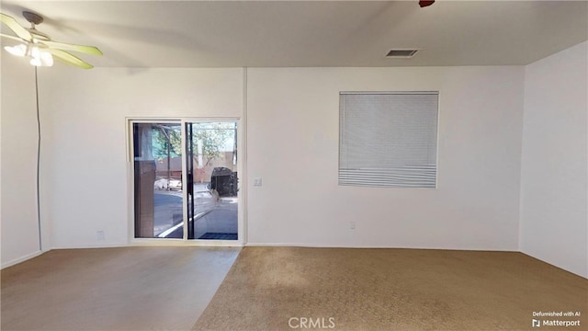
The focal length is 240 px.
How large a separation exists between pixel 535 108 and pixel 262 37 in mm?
3937

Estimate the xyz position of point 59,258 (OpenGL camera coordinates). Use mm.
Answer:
(-3304, -1313, -3340)

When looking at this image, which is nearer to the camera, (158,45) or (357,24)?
(357,24)

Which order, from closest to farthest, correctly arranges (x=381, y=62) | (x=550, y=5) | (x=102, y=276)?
(x=550, y=5), (x=102, y=276), (x=381, y=62)

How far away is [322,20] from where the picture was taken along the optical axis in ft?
7.78

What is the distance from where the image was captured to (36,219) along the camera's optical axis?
3443 mm

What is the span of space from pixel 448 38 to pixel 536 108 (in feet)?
6.32

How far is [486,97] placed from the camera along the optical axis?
11.7 ft

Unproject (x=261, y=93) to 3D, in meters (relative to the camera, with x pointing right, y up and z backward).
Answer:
(-0.51, 1.13, -3.72)

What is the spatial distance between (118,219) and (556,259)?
630cm

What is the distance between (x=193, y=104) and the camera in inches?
147

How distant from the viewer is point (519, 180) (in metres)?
3.57

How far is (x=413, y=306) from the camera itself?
2.30 m

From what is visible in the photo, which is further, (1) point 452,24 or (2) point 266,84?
(2) point 266,84

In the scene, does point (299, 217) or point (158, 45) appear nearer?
point (158, 45)

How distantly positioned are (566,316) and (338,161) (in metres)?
2.81

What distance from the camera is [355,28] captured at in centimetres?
251

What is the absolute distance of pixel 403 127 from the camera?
3.70 m

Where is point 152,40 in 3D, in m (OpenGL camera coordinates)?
(-1.67, 1.48, -2.82)

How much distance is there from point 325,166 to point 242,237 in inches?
68.6

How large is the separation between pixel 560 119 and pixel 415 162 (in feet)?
5.82

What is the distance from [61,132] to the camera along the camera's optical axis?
3.65 metres

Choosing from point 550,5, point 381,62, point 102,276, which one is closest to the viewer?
point 550,5
